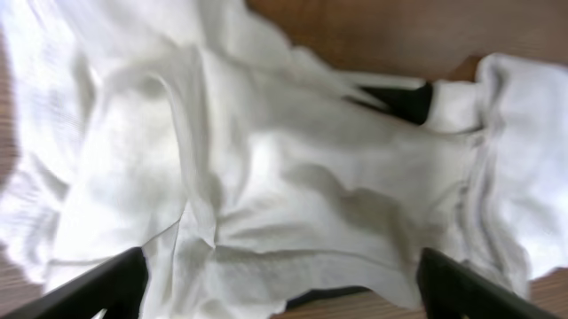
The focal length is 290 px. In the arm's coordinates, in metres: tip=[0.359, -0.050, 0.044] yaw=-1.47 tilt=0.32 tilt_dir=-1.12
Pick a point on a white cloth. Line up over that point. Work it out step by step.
White cloth: at (280, 193)
Where the gripper would land: (252, 198)
Gap right in the picture ≈ 0.013 m
Gap up in the picture ≈ 0.002 m
Picture right, in the arm's axes = (cos(yaw), sin(yaw)) = (cos(-1.47), sin(-1.47)) = (0.101, -0.995)
Picture up, in the arm's axes = (-sin(yaw), cos(yaw)) = (0.995, 0.101)
Move = gap right × picture right + gap up × picture up = 0.013 × (0.101, -0.995) + 0.002 × (0.995, 0.101) = (0.003, -0.013) m
New position = tip + move = (0.359, -0.050) + (0.003, -0.013) = (0.362, -0.063) m
Length of the move = √(0.003² + (-0.013)²) = 0.013 m
Lined up before moving (within 0.02 m)? 0.013 < 0.02, so yes
